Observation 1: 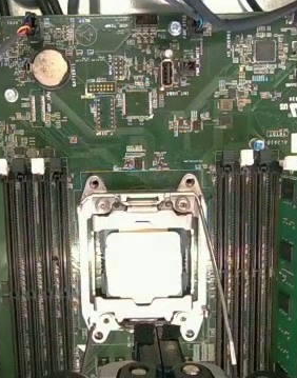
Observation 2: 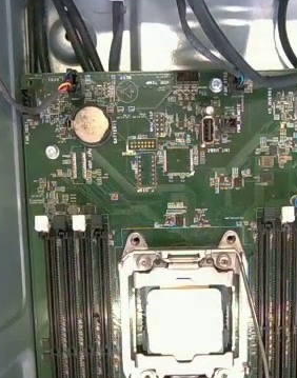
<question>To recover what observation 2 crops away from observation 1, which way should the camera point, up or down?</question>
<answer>down</answer>
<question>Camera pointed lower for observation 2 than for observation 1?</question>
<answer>no</answer>
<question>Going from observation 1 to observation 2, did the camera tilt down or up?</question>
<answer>up</answer>
